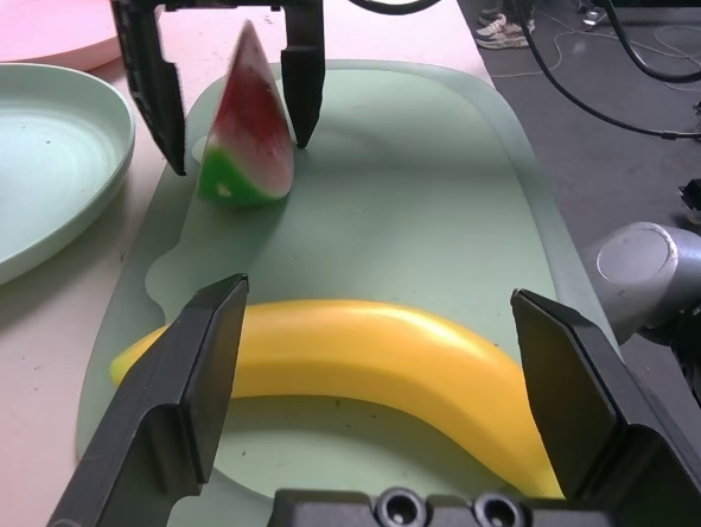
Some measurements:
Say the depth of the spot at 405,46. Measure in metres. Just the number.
0.392
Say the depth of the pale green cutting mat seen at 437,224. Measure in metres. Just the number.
0.246
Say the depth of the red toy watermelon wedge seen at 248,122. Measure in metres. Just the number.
0.221
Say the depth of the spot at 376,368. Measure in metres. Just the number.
0.147
